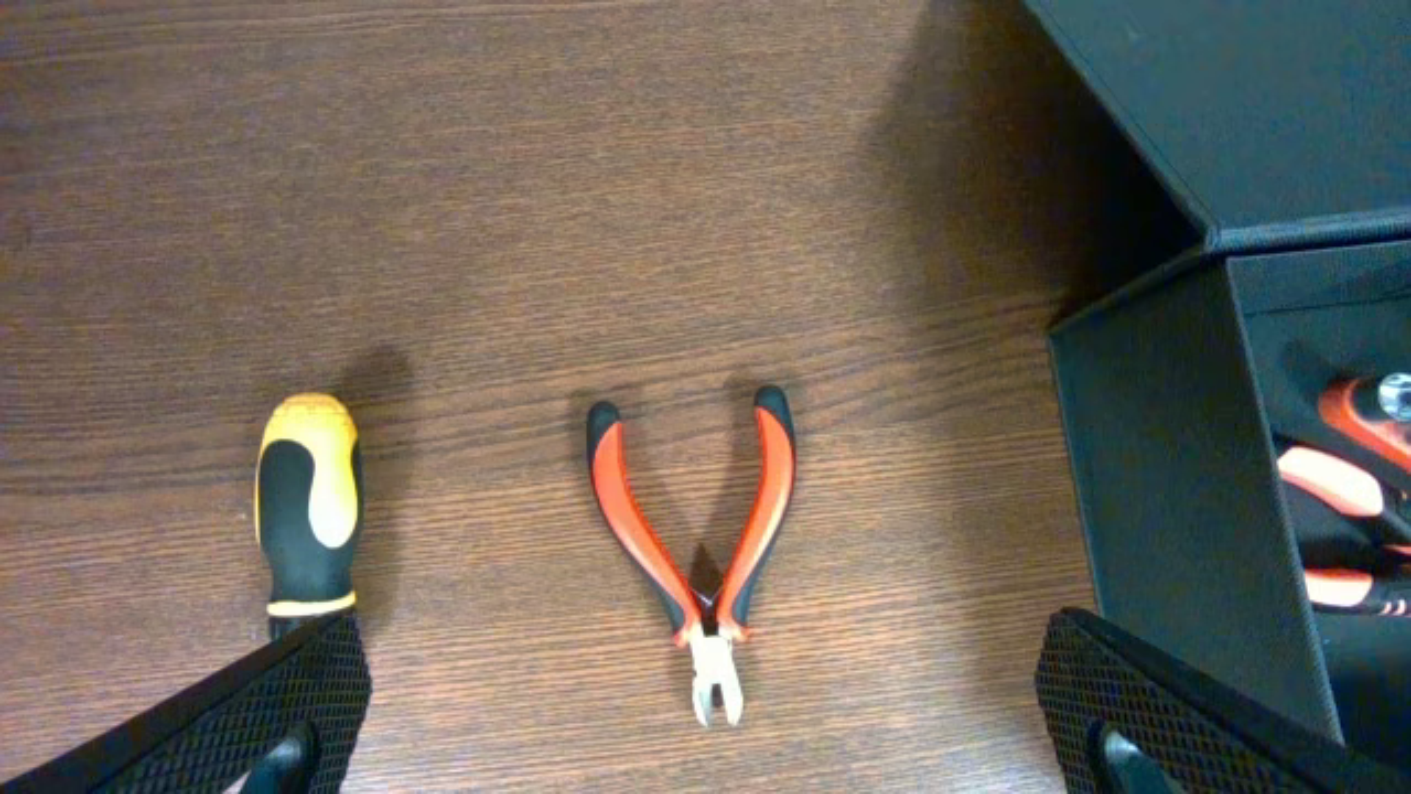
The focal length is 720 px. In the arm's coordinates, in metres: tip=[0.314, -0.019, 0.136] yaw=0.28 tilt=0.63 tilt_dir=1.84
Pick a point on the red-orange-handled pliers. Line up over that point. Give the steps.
Red-orange-handled pliers: at (693, 609)
Where the gripper would land: (700, 574)
Gap right in the picture ≈ -0.003 m
Gap up in the picture ≈ -0.010 m
Picture right, in the arm's axes = (cos(yaw), sin(yaw)) = (cos(0.28), sin(0.28)) = (0.961, 0.276)
Picture up, in the arm's axes = (-sin(yaw), cos(yaw)) = (-0.276, 0.961)
Move = gap right × picture right + gap up × picture up = -0.003 × (0.961, 0.276) + (-0.010) × (-0.276, 0.961) = (0.000, -0.010) m
New position = tip + move = (0.314, -0.019) + (0.000, -0.010) = (0.314, -0.029) m
Length of the move = √(0.000² + (-0.010)²) = 0.010 m
Lined up already (within 0.02 m)? 0.010 < 0.02, so yes
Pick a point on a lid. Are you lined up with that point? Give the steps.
Lid: at (1251, 89)
Where the gripper would land: (700, 574)
Gap right in the picture ≈ 0.160 m
Gap up in the picture ≈ 0.144 m
Picture right, in the arm's axes = (cos(yaw), sin(yaw)) = (cos(0.28), sin(0.28)) = (0.961, 0.276)
Picture up, in the arm's axes = (-sin(yaw), cos(yaw)) = (-0.276, 0.961)
Move = gap right × picture right + gap up × picture up = 0.160 × (0.961, 0.276) + 0.144 × (-0.276, 0.961) = (0.114, 0.183) m
New position = tip + move = (0.314, -0.019) + (0.114, 0.183) = (0.428, 0.164) m
Length of the move = √(0.114² + 0.183²) = 0.216 m
Lined up (within 0.02 m)? 0.216 ≥ 0.02, so no
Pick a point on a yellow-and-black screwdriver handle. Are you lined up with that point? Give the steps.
Yellow-and-black screwdriver handle: at (311, 466)
Where the gripper would land: (700, 574)
Gap right in the picture ≈ -0.115 m
Gap up in the picture ≈ 0.033 m
Picture right, in the arm's axes = (cos(yaw), sin(yaw)) = (cos(0.28), sin(0.28)) = (0.961, 0.276)
Picture up, in the arm's axes = (-sin(yaw), cos(yaw)) = (-0.276, 0.961)
Move = gap right × picture right + gap up × picture up = -0.115 × (0.961, 0.276) + 0.033 × (-0.276, 0.961) = (-0.120, 0.000) m
New position = tip + move = (0.314, -0.019) + (-0.120, 0.000) = (0.194, -0.019) m
Length of the move = √((-0.120)² + 0.000²) = 0.120 m
Lined up (within 0.02 m)? 0.120 ≥ 0.02, so no
